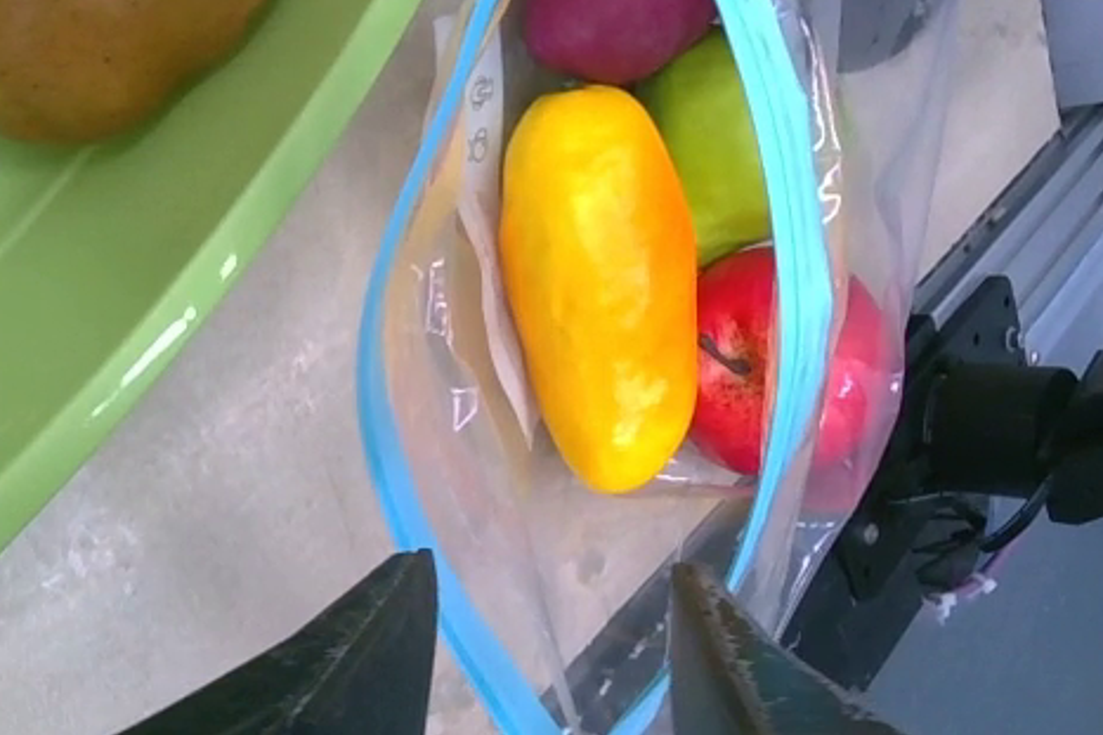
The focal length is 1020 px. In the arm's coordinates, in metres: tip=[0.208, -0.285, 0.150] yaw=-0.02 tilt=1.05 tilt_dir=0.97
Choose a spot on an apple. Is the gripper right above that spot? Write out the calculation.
Apple: at (738, 284)
Going straight down, the gripper lands at: (167, 493)
Error right in the image ≈ 0.166 m
Error up in the image ≈ 0.060 m
Image right, in the arm's axes = (cos(yaw), sin(yaw)) = (cos(-0.02), sin(-0.02)) = (1.000, -0.020)
Image up, in the arm's axes = (-sin(yaw), cos(yaw)) = (0.020, 1.000)
Move = error right × image right + error up × image up = 0.166 × (1.000, -0.020) + 0.060 × (0.020, 1.000) = (0.167, 0.057) m
Goal = tip + move = (0.208, -0.285) + (0.167, 0.057) = (0.375, -0.228) m
Distance to move = √(0.167² + 0.057²) = 0.176 m
Lined up (within 0.02 m)? 0.176 ≥ 0.02, so no
